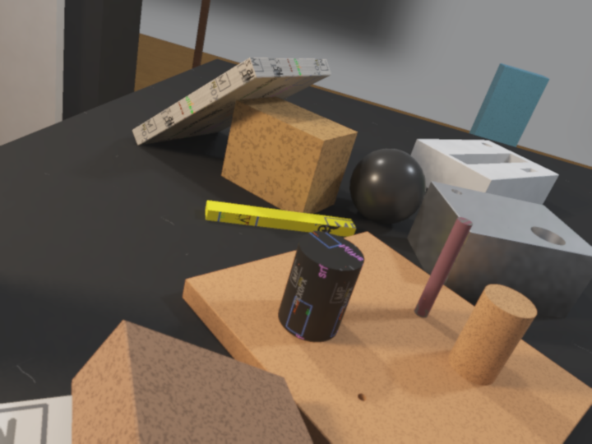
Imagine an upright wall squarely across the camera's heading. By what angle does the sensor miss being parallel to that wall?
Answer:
27 deg
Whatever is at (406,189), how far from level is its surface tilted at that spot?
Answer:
67 deg
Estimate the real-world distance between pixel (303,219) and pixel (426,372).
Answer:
16.3 centimetres
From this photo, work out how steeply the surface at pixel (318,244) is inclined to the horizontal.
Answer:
0 deg
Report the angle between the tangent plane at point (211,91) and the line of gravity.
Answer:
0 deg
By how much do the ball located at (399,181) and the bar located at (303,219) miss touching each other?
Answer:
1.6 centimetres
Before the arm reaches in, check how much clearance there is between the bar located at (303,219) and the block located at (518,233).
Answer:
5.4 centimetres
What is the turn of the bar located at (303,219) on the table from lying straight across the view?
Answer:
12 deg
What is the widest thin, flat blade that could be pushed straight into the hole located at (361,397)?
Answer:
0.4 centimetres
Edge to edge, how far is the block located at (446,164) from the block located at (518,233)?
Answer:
7.8 centimetres
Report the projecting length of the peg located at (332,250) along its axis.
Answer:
4.7 centimetres
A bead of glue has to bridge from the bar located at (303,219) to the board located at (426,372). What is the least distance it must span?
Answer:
1.2 centimetres
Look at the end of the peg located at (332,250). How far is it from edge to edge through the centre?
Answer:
3.5 centimetres
